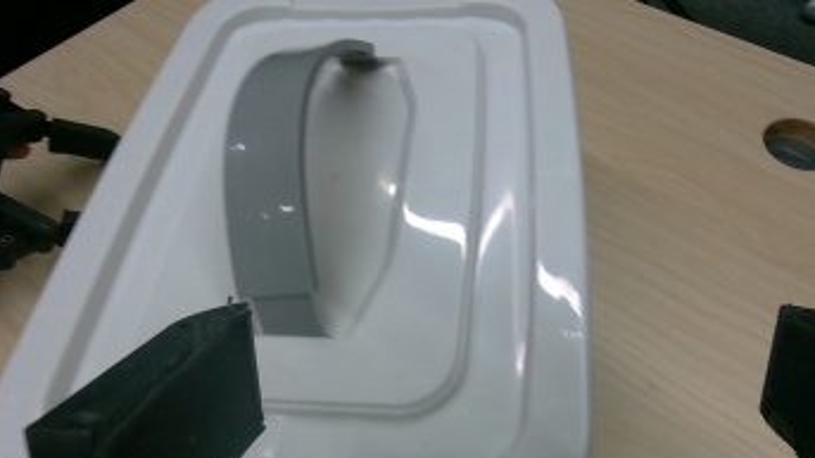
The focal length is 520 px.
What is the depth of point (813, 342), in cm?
7.4
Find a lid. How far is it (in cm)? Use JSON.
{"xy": [483, 238], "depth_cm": 16.5}
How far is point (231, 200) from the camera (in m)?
0.144
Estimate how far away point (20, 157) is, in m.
0.346
